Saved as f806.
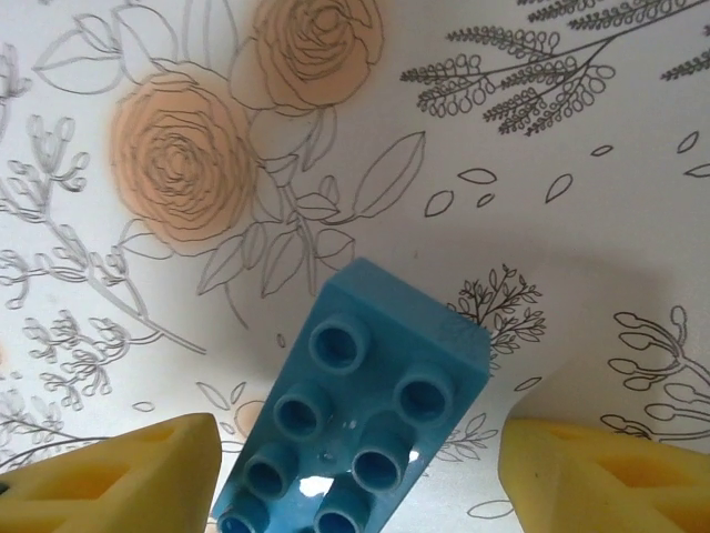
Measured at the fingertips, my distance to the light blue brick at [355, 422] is 1.9 centimeters.
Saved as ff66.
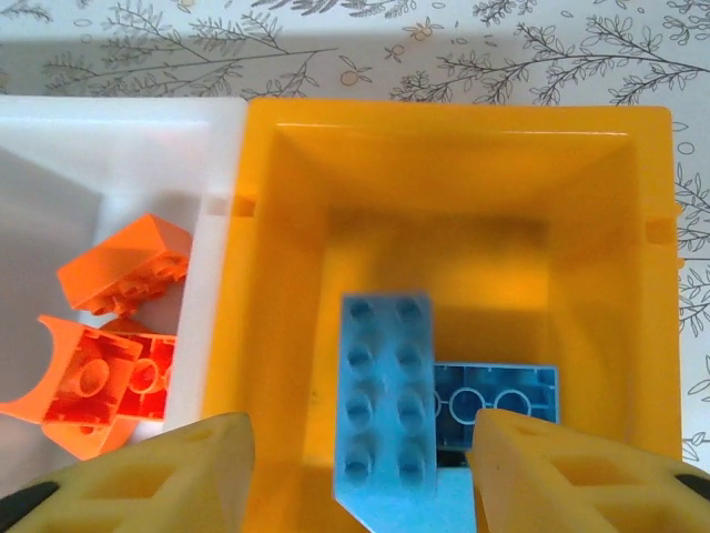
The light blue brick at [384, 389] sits 4.8 centimeters from the gripper's fingertips.
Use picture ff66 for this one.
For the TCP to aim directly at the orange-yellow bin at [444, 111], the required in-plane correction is 2.4 centimeters to the right and 5.9 centimeters up.
